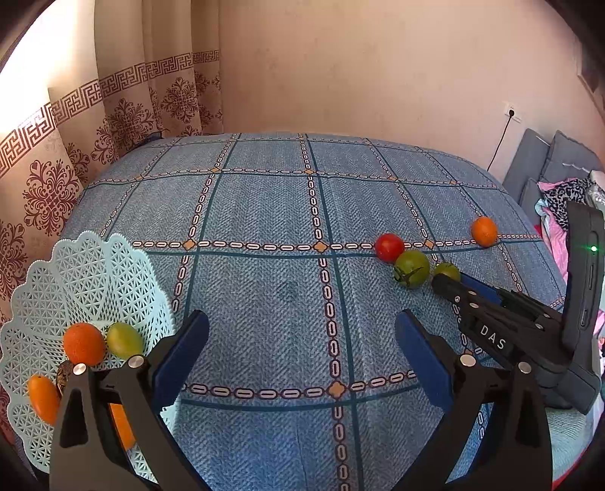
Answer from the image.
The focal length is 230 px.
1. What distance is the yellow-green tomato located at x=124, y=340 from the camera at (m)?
0.119 m
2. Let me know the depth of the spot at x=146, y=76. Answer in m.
0.320 m
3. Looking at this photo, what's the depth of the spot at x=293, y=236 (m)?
0.226 m
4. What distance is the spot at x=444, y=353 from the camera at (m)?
0.069 m
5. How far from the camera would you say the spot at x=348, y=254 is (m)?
0.217 m
